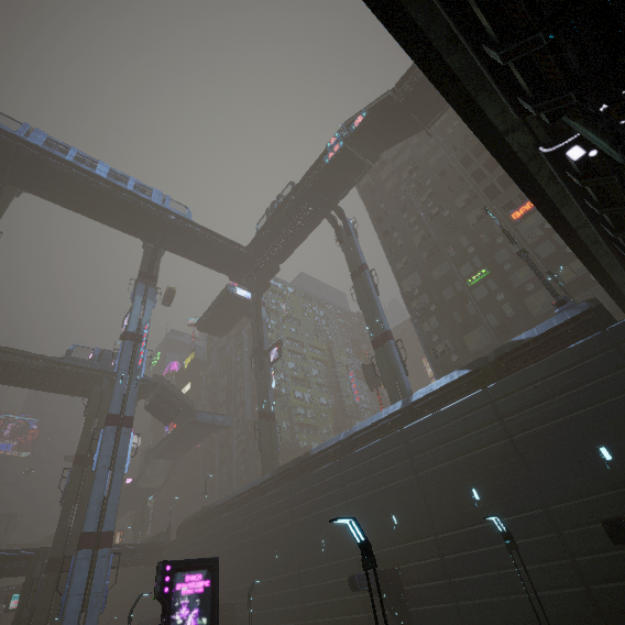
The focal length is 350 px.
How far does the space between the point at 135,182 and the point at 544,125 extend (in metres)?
43.3

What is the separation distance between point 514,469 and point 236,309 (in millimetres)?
44708

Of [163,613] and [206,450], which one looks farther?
[206,450]

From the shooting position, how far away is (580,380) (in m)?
16.4

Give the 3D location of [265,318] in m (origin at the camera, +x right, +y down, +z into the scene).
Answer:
(-6.93, 0.90, 51.62)

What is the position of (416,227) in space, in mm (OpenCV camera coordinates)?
(12616, -10380, 43268)

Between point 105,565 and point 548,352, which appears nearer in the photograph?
point 548,352

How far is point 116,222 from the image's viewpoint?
4068 cm

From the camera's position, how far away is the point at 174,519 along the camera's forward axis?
67530 millimetres

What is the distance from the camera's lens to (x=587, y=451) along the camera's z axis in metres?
15.6

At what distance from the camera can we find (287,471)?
3070 centimetres

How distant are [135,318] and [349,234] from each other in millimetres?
25449

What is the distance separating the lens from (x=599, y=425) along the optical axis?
1543 centimetres

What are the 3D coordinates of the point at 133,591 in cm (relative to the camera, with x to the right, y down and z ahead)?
(-2371, 3692, 4578)

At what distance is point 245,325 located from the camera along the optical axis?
70786mm

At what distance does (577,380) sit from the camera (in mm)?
16515

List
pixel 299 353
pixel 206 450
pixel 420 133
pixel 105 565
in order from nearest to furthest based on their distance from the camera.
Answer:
pixel 105 565 < pixel 420 133 < pixel 206 450 < pixel 299 353

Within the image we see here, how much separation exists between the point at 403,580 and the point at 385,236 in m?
35.7

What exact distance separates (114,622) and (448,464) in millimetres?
54915

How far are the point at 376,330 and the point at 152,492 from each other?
53.4 metres

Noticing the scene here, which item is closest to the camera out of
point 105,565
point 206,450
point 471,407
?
point 471,407

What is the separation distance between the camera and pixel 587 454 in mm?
15550

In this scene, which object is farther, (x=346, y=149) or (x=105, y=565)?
(x=346, y=149)
